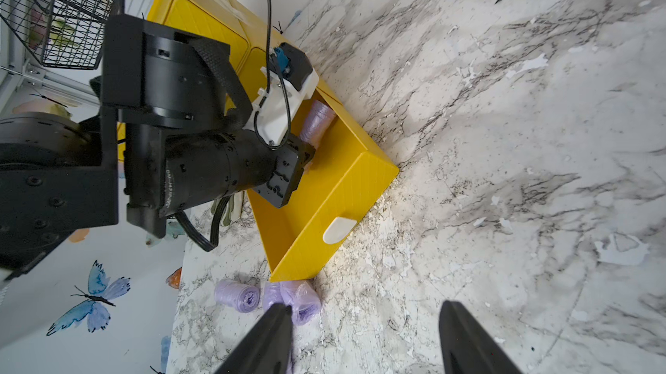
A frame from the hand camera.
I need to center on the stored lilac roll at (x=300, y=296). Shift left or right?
The stored lilac roll at (x=300, y=296)? left.
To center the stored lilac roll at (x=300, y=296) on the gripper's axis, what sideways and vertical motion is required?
It's 69 millimeters left and 171 millimeters down.
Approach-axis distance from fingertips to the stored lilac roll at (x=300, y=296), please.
Still 149 millimeters.
